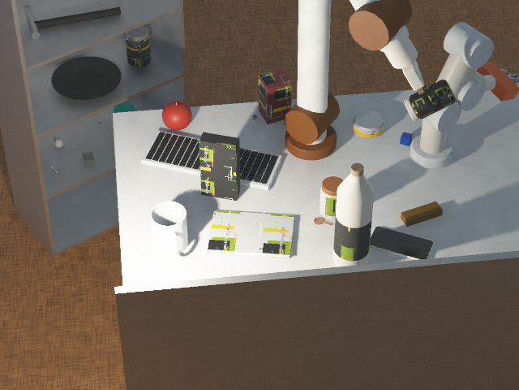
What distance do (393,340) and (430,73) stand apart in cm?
240.2

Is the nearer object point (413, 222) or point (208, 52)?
point (413, 222)

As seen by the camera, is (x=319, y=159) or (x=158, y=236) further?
(x=319, y=159)

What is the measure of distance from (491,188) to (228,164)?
2.311 feet

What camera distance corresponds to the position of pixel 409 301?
9.563 ft

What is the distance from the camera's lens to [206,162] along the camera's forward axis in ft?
10.699

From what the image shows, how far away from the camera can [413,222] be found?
3.261m

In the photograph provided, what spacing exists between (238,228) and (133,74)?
1245 millimetres

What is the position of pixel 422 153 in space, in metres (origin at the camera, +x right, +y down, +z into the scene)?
(0.438, -0.112, 3.414)

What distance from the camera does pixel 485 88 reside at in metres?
3.378

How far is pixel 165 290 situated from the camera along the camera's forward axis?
2787 millimetres

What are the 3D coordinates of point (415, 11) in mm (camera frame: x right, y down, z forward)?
(678, -794, 5532)

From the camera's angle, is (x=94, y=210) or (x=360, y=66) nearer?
(x=94, y=210)

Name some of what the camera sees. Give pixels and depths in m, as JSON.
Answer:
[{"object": "jar", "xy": [435, 96], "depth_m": 3.117}]

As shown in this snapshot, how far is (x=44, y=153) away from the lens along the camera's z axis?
174.74 inches

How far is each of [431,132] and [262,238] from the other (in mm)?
543

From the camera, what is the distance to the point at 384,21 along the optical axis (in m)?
2.912

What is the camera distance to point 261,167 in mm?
3402
